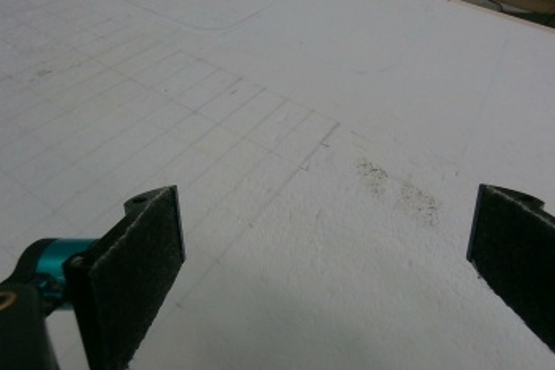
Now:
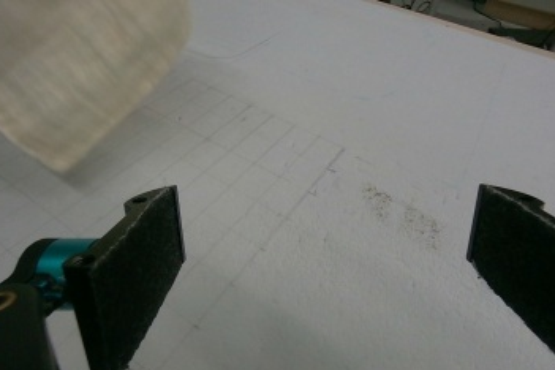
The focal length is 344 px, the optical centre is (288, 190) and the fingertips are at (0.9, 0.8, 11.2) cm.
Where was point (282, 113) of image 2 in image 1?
[274, 86]
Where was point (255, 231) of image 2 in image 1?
[243, 207]
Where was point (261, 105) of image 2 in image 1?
[252, 77]
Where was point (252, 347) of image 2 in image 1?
[238, 326]
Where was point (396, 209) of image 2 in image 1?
[392, 185]
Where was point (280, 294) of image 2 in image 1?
[269, 272]
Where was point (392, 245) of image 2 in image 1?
[388, 223]
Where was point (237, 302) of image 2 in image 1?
[223, 280]
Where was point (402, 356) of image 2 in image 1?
[396, 336]
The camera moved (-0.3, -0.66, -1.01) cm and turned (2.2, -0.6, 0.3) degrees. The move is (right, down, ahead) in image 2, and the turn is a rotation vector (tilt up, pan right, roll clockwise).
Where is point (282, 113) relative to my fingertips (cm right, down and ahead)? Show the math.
In image 1: (274, 86)
Lens distortion: small
Without the rotation = (274, 86) rotated by (-2.2, 0.6, -0.3) degrees = (277, 100)
Parallax in y = 100 - 113 = -13 px
Pixels from centre = 100 - 190 = -90 px
Depth = (focal length * move down - pixels from centre * move ahead) / parallax = (344 * (-0.66) - (-90) * (-1.01)) / (-13) = (-227.04 - 90.9) / (-13) = -317.94 / (-13) = 24.5 cm
Right of the camera = (x - centre x) * depth / focal length = (282 - 288) * 24.5 / 344 = -0.4 cm
Down from the camera = (y - centre y) * depth / focal length = (113 - 190) * 24.5 / 344 = -5.5 cm
Offset = (right, down, depth) - fingertips = (-0.4, -5.5, 24.5) - (0.9, 0.8, 11.2) = (-1.3, -6.3, 13.3) cm
Is that point where the fingertips would close? no
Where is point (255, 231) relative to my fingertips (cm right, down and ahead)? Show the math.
In image 1: (243, 207)
Lens distortion: small
Without the rotation = (243, 207) rotated by (-2.2, 0.6, -0.3) degrees = (247, 220)
Parallax in y = 220 - 231 = -11 px
Pixels from centre = 220 - 190 = 30 px
Depth = (focal length * move down - pixels from centre * move ahead) / parallax = (344 * (-0.66) - 30 * (-1.01)) / (-11) = (-227.04 - (-30.3)) / (-11) = -196.74 / (-11) = 17.9 cm
Right of the camera = (x - centre x) * depth / focal length = (255 - 288) * 17.9 / 344 = -1.7 cm
Down from the camera = (y - centre y) * depth / focal length = (231 - 190) * 17.9 / 344 = 2.1 cm
Offset = (right, down, depth) - fingertips = (-1.7, 2.1, 17.9) - (0.9, 0.8, 11.2) = (-2.6, 1.3, 6.7) cm
Is that point where the fingertips would close? no
